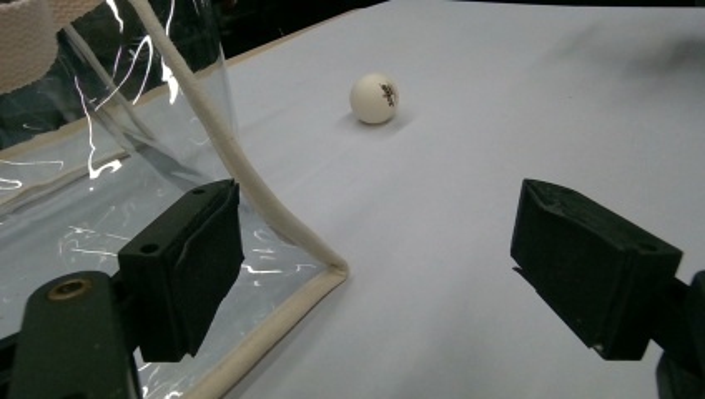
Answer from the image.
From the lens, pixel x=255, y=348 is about 15 centimeters away.
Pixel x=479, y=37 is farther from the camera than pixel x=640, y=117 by 18 centimeters.
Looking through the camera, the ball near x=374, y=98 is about 28 centimeters away.
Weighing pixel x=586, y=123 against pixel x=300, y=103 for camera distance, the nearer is pixel x=586, y=123.
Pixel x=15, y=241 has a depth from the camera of 23 centimeters.
